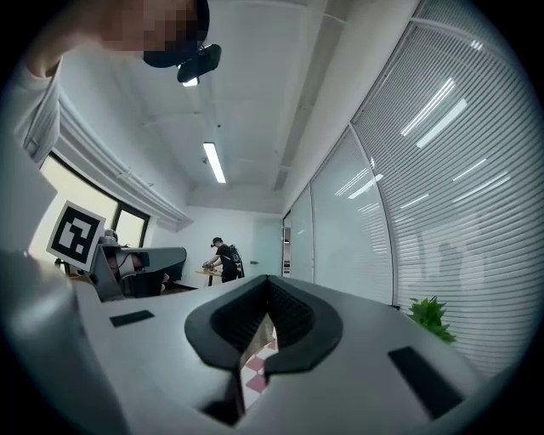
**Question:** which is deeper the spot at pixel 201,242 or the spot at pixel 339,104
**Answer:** The spot at pixel 201,242.

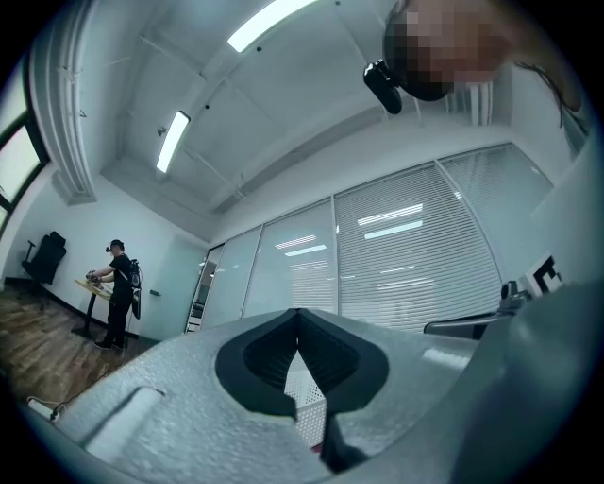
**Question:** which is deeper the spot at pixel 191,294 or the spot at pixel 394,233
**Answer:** The spot at pixel 191,294.

